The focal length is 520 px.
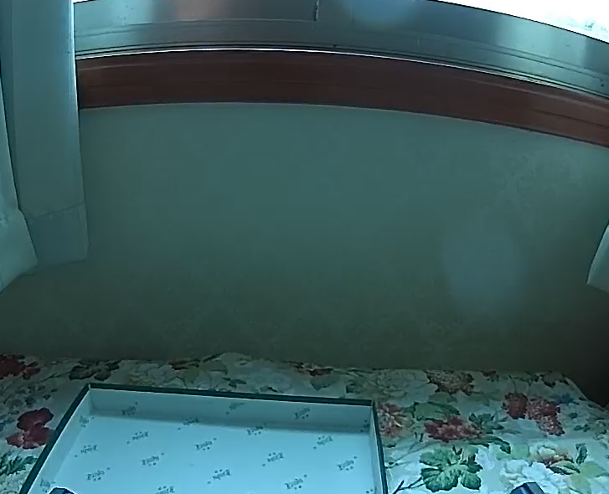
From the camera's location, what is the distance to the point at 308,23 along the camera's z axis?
0.711m

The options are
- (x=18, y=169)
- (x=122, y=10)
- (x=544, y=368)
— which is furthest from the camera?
(x=544, y=368)

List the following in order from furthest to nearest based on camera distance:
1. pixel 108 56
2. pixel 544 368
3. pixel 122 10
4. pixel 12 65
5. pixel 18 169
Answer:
pixel 544 368 > pixel 122 10 > pixel 108 56 > pixel 18 169 > pixel 12 65

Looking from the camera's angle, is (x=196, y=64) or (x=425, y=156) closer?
(x=196, y=64)

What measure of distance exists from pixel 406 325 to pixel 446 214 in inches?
6.98

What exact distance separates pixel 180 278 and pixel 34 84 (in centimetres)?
34.0

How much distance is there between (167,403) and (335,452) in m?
0.195

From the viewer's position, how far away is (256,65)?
24.68 inches

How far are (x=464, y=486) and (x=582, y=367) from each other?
0.471m

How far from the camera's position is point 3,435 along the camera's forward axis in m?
0.494

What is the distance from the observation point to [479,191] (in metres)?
0.697

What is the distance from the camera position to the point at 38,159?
0.553 m

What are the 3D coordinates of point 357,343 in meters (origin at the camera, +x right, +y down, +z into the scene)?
(0.080, 0.144, 0.760)

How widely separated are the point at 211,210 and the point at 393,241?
0.253 metres

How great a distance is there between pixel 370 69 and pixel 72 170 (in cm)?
39.1

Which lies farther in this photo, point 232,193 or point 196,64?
point 232,193

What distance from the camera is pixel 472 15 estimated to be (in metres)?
0.714

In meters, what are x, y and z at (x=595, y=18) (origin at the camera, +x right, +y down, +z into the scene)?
(0.491, -0.422, 0.725)

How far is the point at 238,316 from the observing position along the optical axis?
73.9cm

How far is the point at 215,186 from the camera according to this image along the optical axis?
681mm

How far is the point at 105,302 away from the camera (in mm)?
721

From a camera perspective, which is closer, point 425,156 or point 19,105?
point 19,105

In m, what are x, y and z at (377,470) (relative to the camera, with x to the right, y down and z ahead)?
(0.071, 0.210, 0.451)
